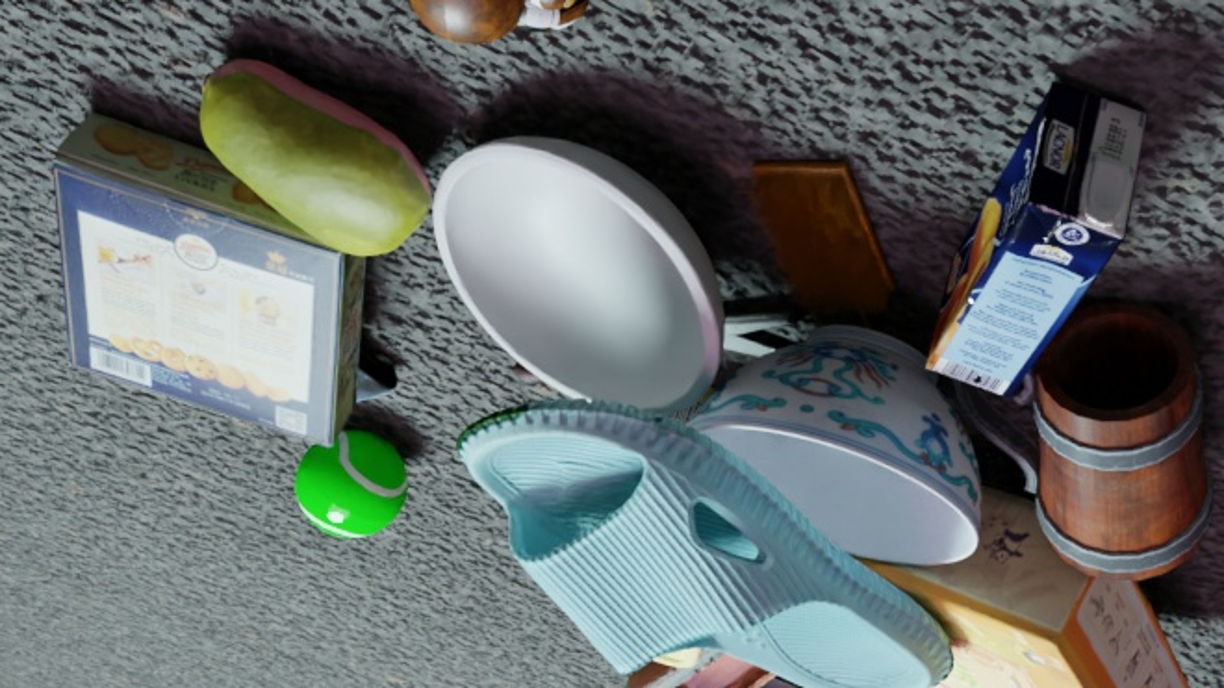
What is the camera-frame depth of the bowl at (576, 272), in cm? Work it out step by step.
Opposite edges: (453, 160), (713, 384)
True size parallel to the image plane ≈ 15.4 cm
Size in pixels = √((713 - 453)² + (384 - 160)²) = 343 px
Focal length ≈ 1700 px
Depth = focal length · true size / size in pixels = 1700 · 15.4 / 343 = 76.3 cm
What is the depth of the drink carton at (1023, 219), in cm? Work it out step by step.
Opposite edges: (1118, 99), (965, 384)
True size parallel to the image plane ≈ 12.8 cm
Size in pixels = √((1118 - 965)² + (384 - 99)²) = 323 px
Depth = focal length · true size / size in pixels = 1700 · 12.8 / 323 = 67.4 cm
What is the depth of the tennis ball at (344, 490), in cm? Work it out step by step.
Opposite edges: (293, 484), (408, 484)
True size parallel to the image plane ≈ 6.9 cm
Size in pixels = 408 - 293 = 115 px
Depth = focal length · true size / size in pixels = 1700 · 6.9 / 115 = 102.0 cm
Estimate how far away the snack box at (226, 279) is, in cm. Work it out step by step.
Opposite edges: (59, 231), (362, 330)
True size parallel to the image plane ≈ 16.0 cm
Size in pixels = √((362 - 59)² + (330 - 231)²) = 319 px
Depth = focal length · true size / size in pixels = 1700 · 16.0 / 319 = 85.3 cm
